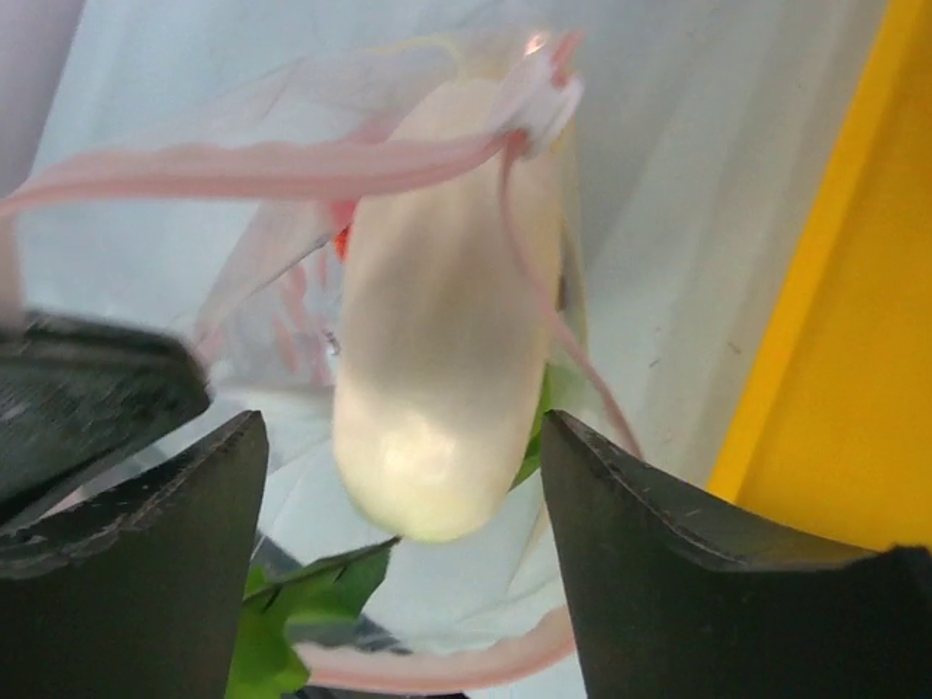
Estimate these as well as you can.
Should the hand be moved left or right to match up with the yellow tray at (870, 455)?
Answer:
Right
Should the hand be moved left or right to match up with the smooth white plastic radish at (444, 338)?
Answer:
Right
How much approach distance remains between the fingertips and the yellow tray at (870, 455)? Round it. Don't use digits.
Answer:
Six centimetres
